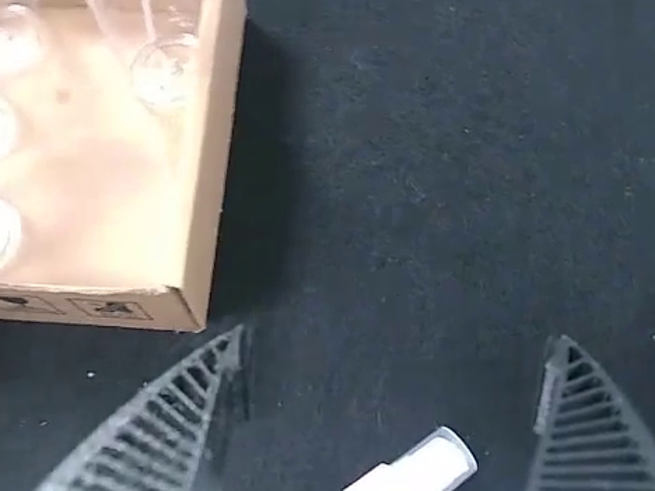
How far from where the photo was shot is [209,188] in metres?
0.229

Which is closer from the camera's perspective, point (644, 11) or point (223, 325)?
point (223, 325)

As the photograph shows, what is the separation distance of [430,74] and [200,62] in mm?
107

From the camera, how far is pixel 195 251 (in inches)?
8.37

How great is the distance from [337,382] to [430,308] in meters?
0.045

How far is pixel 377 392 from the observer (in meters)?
0.228

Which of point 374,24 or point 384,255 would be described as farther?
point 374,24

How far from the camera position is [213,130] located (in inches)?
8.98

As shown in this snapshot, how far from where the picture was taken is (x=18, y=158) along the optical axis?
264mm

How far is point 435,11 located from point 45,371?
22.4 centimetres

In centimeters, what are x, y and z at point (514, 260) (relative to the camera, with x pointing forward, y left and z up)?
(24.6, -7.2, -0.6)

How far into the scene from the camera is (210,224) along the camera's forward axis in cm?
23.4

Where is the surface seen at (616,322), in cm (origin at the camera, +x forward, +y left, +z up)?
(23.7, -10.6, -2.8)

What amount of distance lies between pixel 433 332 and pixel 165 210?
0.116 m

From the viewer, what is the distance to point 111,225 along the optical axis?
0.830 feet

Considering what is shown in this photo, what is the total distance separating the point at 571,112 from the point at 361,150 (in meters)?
0.090

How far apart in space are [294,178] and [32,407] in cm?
13.1

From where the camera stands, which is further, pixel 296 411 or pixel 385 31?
pixel 385 31

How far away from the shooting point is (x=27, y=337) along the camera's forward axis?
0.776 feet

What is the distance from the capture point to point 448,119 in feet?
0.888

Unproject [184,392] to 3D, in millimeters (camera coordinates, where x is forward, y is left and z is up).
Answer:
(108, 25, -25)
